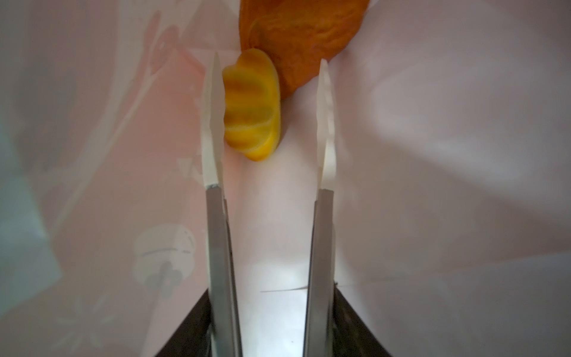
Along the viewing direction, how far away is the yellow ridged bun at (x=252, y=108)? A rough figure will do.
Looks like 17 cm.

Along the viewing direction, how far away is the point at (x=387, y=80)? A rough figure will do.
Looks like 16 cm.

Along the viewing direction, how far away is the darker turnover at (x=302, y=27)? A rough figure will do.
Looks like 16 cm.

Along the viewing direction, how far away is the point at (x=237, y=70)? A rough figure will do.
Looks like 17 cm.

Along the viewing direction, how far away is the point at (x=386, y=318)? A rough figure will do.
Looks like 13 cm.

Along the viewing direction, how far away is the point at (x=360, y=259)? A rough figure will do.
Looks like 15 cm.

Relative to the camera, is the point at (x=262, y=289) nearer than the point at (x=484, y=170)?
No.

